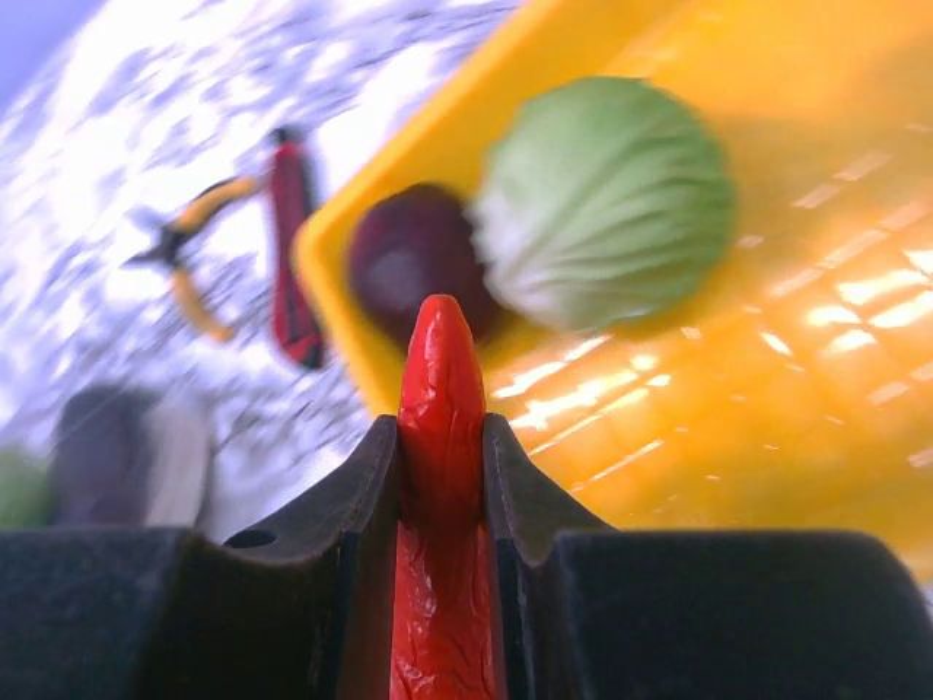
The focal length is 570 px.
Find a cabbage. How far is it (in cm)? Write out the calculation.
Position in the image: (604, 210)
Edge pixels: (562, 86), (636, 318)
Size in the image = √((636 - 562)² + (318 - 86)²) = 244 px
Physical size ≈ 8.7 cm
Distance from the camera = focal length · physical size / size in the image = 570 · 8.7 / 244 = 20.3 cm
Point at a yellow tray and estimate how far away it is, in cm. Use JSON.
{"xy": [773, 404], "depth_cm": 23.6}
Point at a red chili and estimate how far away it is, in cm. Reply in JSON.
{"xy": [442, 633], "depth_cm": 12.1}
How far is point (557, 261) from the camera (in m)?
0.206
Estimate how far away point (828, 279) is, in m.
0.228
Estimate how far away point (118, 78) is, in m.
0.490
